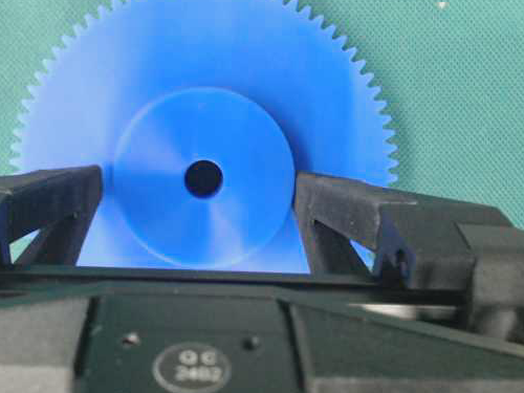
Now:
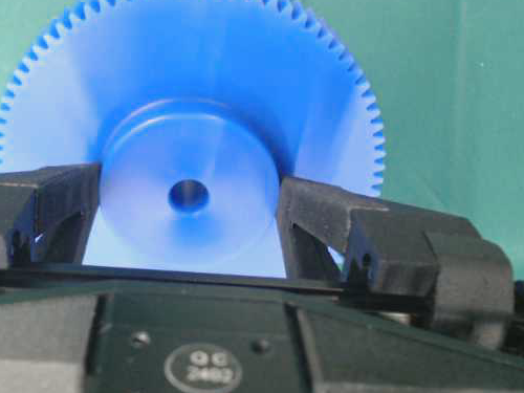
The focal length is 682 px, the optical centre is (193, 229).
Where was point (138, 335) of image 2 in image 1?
moved
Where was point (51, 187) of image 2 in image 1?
moved
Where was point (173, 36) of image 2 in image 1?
out of view
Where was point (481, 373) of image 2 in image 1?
on the gripper
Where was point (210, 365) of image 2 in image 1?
moved
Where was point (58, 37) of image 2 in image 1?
moved
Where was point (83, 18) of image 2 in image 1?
moved
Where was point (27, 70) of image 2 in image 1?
moved
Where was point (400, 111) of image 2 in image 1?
out of view
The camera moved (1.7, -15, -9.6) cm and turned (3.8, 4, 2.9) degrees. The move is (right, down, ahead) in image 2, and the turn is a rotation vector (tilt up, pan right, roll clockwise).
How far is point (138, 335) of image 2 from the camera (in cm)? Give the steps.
In image 1: it moved, so can't triangulate
Estimated depth ≈ 8.9 cm
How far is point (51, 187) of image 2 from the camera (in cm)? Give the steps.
In image 1: it moved, so can't triangulate
Estimated depth ≈ 14.3 cm
